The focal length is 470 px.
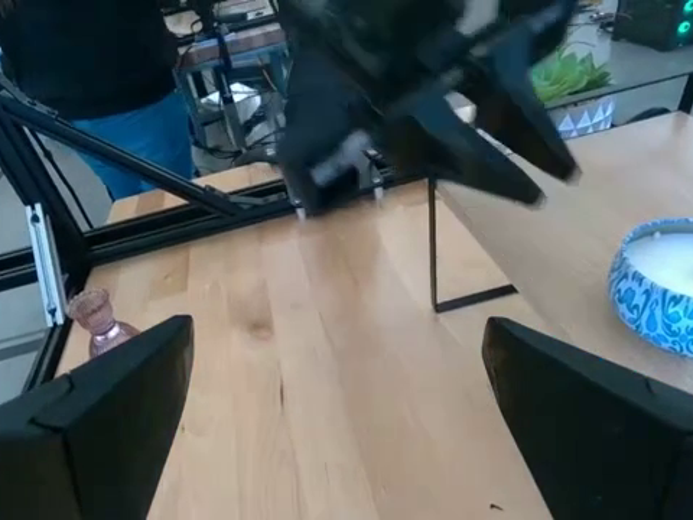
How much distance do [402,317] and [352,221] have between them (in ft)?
0.589

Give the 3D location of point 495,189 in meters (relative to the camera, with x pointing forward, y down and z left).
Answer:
(0.239, -0.034, -0.073)

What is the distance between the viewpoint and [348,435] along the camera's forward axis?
366 mm

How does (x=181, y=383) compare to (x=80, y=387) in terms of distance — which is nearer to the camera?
(x=80, y=387)

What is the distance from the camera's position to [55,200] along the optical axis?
21.83 inches

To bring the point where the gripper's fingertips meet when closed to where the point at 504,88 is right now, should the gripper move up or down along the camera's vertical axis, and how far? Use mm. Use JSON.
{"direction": "up", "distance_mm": 103}

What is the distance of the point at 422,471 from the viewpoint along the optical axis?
0.337 meters

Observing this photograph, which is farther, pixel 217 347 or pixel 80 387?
pixel 217 347

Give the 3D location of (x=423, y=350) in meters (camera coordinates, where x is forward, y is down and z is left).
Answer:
(0.422, 0.079, -0.067)

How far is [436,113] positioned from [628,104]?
0.966ft

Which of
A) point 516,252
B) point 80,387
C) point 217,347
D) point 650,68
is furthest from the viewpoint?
point 650,68

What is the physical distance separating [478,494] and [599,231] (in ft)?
0.608

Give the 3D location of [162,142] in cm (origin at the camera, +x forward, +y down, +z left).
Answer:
(85.8, -22.3, 34.9)

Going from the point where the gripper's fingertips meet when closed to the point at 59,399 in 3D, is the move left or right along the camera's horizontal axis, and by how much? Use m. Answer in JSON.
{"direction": "left", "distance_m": 0.040}

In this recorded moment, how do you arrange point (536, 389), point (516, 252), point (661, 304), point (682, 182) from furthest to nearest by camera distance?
point (682, 182)
point (516, 252)
point (661, 304)
point (536, 389)

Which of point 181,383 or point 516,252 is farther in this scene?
point 516,252

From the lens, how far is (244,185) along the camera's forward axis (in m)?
0.709

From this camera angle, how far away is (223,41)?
5.368 ft

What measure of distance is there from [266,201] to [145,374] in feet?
1.849

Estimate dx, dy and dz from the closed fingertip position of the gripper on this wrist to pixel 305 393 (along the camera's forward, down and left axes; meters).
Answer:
(0.292, 0.096, 0.036)

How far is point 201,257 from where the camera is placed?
583mm

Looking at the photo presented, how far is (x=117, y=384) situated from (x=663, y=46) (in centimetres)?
387.9

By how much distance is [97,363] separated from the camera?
75 mm

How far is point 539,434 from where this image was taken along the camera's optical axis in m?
0.091

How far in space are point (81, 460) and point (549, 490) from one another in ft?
0.259

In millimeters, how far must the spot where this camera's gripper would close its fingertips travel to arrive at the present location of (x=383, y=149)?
163

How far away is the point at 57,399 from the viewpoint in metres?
0.063
